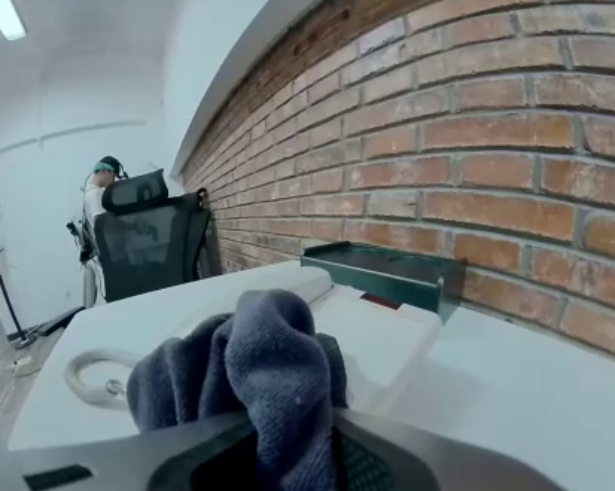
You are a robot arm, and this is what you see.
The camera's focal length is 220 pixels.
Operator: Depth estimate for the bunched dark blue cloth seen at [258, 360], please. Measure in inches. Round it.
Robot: Roughly 3 in from the viewpoint.
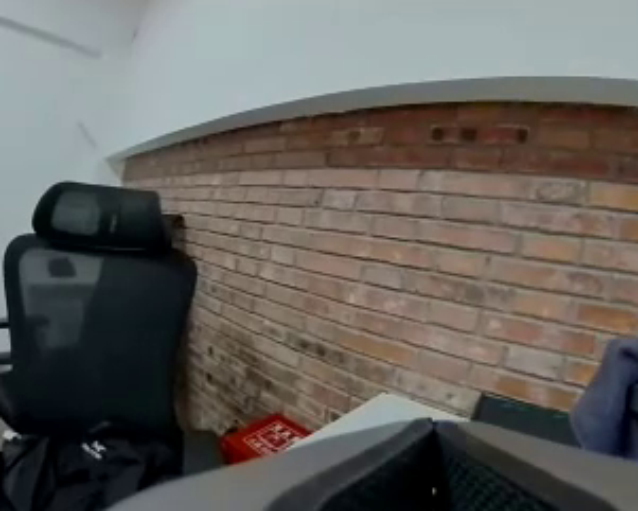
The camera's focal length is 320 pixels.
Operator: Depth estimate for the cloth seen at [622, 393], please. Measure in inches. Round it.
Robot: Roughly 8 in from the viewpoint.
